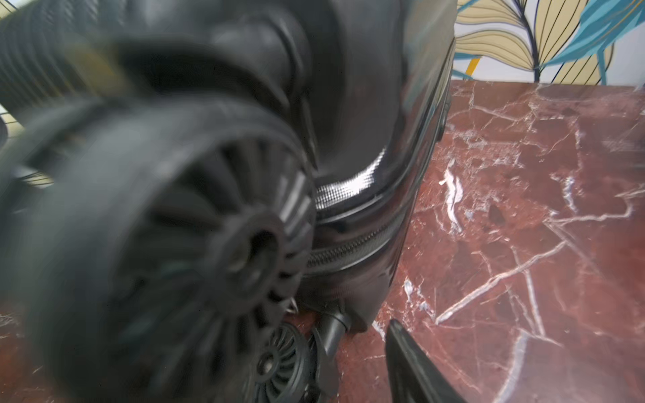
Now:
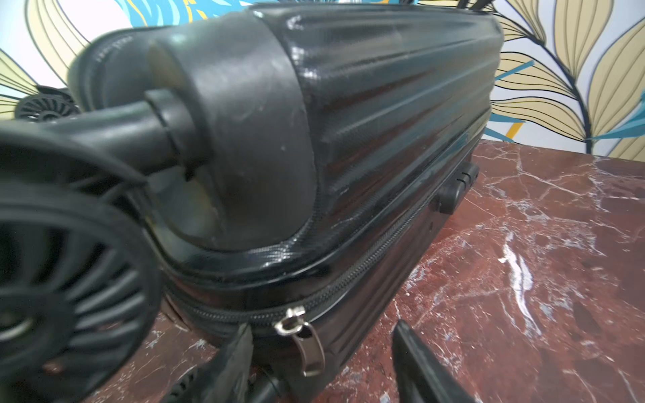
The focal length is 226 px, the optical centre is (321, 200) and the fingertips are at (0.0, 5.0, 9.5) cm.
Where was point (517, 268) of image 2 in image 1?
[452, 187]
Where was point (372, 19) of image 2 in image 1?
out of view
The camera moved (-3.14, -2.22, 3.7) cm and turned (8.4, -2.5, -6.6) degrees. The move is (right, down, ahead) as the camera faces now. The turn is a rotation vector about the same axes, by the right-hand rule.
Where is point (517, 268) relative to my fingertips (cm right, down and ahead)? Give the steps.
Match in image 1: (452, 187)
Lens distortion: small
With the camera's turn undone = (452, 187) rotated by (-8.4, 2.5, 6.6) degrees = (465, 237)
Disparity in x = 465 − 517 = -52 px
Pixels from centre = 465 − 321 = 144 px
Depth = (focal length × move right − pixels from centre × move ahead) / disparity = (226 × (-3.14) − 144 × 3.7) / (-52) = (-709.64 − 532.8) / (-52) = -1242.44 / (-52) = 23.9 cm
Right of the camera ≈ 20.8 cm
Down from the camera ≈ 6.7 cm
Offset = (right, down, depth) − fingertips = (20.8, 6.7, 23.9) − (0.0, 5.0, 9.5) = (20.8, 1.7, 14.4) cm
Between the fingers? no
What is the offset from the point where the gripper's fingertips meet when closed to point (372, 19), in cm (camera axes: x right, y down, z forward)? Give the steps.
Match in image 1: out of view, so can't triangulate
Depth ≈ 9.6 cm
Right of the camera ≈ 2.1 cm
Down from the camera ≈ -7.2 cm
Offset = (right, down, depth) − fingertips = (2.1, -7.2, 9.6) − (0.0, 5.0, 9.5) = (2.1, -12.2, 0.1) cm
Between the fingers? no
